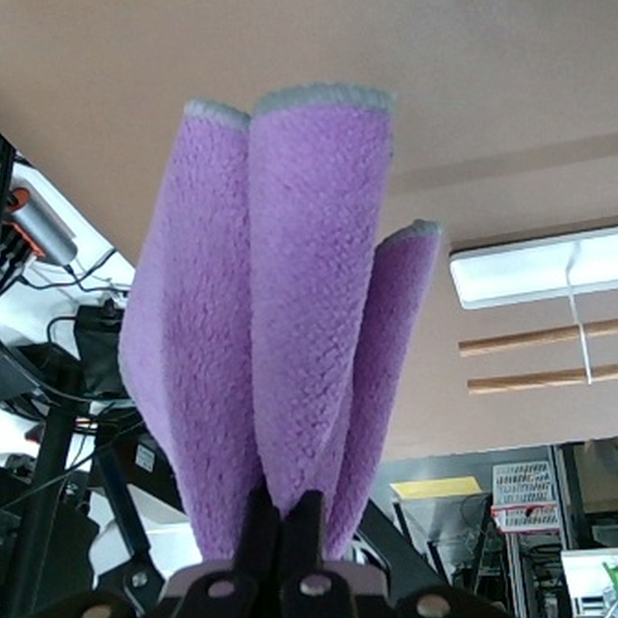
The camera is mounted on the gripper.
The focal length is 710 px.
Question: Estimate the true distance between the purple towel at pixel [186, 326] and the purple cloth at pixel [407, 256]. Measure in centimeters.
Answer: 5.8 centimeters

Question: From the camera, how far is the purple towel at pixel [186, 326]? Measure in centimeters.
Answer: 16.5 centimeters

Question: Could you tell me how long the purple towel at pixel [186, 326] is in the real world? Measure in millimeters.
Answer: 94 millimeters

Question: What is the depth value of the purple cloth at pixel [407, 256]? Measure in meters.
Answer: 0.182 meters

